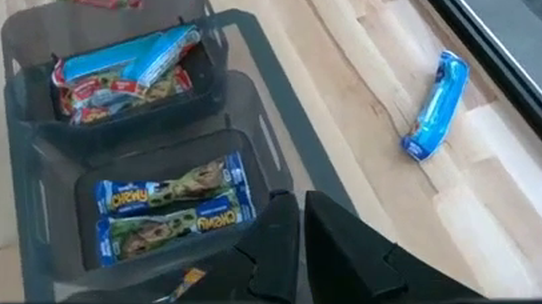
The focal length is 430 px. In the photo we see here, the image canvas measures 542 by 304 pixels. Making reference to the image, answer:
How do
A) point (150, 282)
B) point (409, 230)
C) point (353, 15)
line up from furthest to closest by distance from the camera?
point (353, 15), point (409, 230), point (150, 282)

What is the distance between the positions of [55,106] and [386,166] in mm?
340

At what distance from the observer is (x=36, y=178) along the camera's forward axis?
0.413 meters

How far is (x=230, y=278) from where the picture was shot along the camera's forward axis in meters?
0.064

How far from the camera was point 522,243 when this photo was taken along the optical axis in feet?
1.271

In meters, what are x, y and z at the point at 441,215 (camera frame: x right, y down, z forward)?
(0.156, 0.058, 0.401)

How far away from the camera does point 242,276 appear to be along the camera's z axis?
0.065 meters

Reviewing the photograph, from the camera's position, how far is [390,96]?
0.464 metres

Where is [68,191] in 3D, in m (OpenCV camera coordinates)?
(-0.190, 0.037, 0.408)

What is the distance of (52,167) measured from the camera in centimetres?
40.9

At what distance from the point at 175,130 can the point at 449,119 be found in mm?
271

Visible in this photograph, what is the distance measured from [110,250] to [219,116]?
0.525 feet

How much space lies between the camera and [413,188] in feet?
1.357

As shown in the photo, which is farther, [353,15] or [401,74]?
[353,15]

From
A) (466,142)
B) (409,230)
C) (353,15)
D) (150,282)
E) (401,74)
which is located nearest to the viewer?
(150,282)

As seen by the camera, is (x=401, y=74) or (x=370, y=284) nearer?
(x=370, y=284)

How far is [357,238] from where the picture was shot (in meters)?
0.079

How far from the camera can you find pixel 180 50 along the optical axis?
458 mm

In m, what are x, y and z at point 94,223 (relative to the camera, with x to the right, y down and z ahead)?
(-0.159, 0.064, 0.391)

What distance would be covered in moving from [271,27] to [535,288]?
373mm

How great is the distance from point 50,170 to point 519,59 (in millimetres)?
1651

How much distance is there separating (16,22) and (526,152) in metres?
0.515

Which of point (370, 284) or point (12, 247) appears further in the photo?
point (12, 247)
